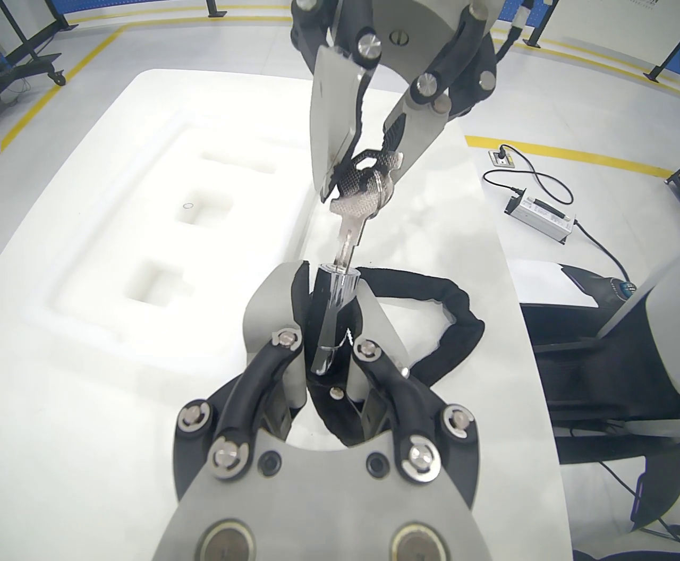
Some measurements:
camera-to-key at pixel (349, 234) distance = 111mm
the chrome lock at pixel (332, 312) range from camera = 112mm
the point at (467, 223) vs the point at (92, 35) nearer = The point at (467, 223)
depth to the point at (550, 189) = 1249mm
estimated depth of the point at (424, 204) = 345mm
camera depth of the point at (275, 208) = 274mm
the chrome lock at pixel (332, 312) / the key at pixel (349, 234) distance = 35mm
